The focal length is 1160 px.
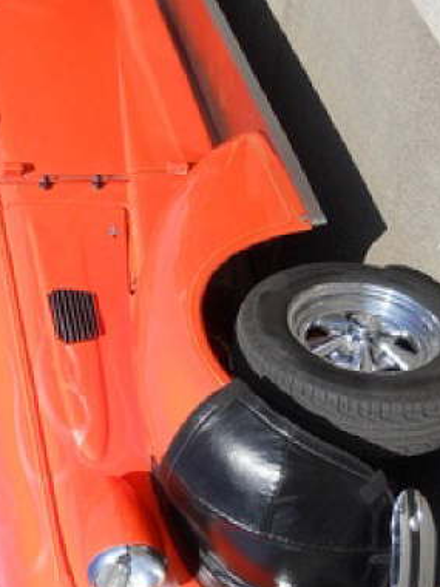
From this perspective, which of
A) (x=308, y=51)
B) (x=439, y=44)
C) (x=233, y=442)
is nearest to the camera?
(x=233, y=442)

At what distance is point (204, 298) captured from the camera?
432cm

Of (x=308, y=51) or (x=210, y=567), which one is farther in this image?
(x=308, y=51)

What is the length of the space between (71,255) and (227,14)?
258cm

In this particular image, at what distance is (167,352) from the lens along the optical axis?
391 cm

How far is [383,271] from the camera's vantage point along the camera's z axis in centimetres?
417

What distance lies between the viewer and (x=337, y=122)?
16.7 ft

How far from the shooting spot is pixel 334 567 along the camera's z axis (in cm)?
360

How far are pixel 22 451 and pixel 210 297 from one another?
970 millimetres

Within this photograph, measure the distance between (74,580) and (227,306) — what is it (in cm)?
131

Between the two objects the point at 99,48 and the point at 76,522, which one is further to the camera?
the point at 99,48

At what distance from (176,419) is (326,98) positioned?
2.02 metres

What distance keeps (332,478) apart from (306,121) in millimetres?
2306

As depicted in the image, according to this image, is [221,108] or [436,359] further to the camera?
[221,108]

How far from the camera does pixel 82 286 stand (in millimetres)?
4234

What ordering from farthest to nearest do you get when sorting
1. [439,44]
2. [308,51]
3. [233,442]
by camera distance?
[308,51], [439,44], [233,442]

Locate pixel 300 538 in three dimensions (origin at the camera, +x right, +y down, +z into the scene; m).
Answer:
(0.24, 0.74, 3.54)

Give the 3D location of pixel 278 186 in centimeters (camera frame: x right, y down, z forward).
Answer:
(20, -37, 406)

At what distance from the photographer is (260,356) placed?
12.4 feet

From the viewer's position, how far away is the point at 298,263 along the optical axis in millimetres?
5304

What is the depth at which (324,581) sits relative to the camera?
361cm

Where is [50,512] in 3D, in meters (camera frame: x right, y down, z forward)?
(-0.56, 0.72, 3.79)

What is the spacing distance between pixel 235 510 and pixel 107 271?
116 centimetres
